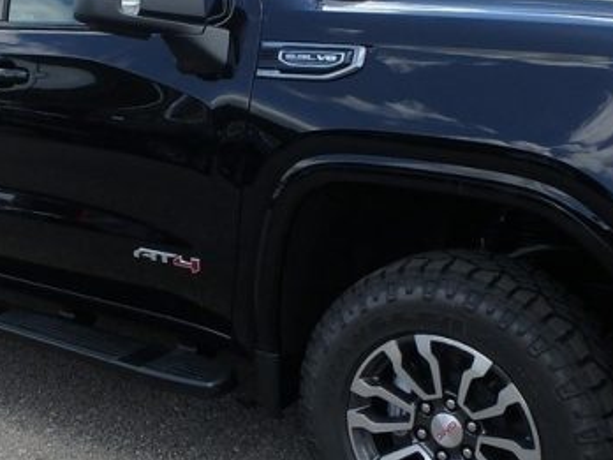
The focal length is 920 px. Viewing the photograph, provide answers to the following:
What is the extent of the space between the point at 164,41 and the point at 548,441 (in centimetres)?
149

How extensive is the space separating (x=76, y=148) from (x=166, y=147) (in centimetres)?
38

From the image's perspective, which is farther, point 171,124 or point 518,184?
point 171,124

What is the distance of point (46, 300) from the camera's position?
3226 mm

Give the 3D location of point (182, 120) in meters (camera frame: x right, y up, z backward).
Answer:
(-0.35, 0.31, -2.61)

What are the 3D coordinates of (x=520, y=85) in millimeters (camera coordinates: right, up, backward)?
(487, 331, -2112)

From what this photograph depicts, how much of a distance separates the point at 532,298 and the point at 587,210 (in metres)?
0.25

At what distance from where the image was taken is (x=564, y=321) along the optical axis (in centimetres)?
215

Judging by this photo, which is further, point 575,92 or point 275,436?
point 275,436

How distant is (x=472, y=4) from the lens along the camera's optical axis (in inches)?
95.5

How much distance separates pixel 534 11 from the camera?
89.8 inches

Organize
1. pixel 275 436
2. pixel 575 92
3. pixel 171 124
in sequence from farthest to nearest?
pixel 275 436 → pixel 171 124 → pixel 575 92

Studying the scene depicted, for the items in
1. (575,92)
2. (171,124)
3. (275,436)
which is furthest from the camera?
(275,436)

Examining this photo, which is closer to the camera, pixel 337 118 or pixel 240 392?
pixel 337 118

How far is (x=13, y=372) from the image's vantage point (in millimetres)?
3802

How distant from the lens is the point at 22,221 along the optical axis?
3.11 m

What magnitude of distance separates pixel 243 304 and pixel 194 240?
0.24 m

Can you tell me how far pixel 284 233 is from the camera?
2.48m

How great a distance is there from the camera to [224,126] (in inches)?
99.5

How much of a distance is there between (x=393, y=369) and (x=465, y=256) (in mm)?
341

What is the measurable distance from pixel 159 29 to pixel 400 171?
82cm

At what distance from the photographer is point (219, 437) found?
3.25m

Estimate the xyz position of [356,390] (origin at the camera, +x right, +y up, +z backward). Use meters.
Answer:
(0.13, -0.41, -2.42)
